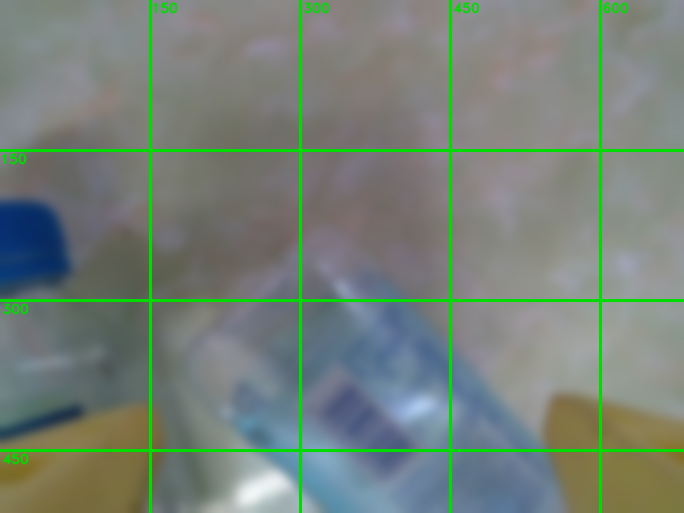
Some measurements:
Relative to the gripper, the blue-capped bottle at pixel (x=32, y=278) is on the left.
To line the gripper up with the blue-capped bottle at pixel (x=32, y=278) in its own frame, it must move 0.022 m up.
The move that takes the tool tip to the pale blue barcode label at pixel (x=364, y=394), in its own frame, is 0.003 m to the right, 0.001 m up and 0.007 m forward.
